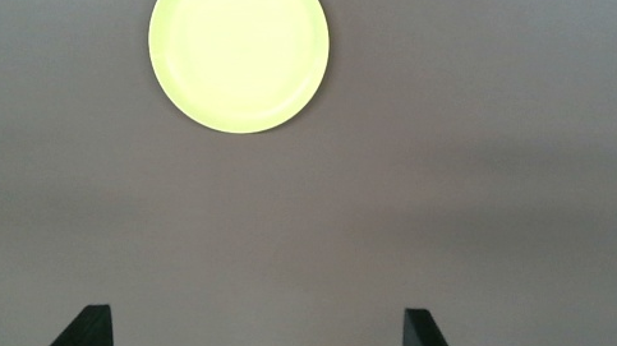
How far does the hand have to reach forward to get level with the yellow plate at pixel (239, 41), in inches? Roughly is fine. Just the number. 14
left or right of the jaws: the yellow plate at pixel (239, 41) left
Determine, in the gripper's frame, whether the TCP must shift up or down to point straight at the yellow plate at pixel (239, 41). up
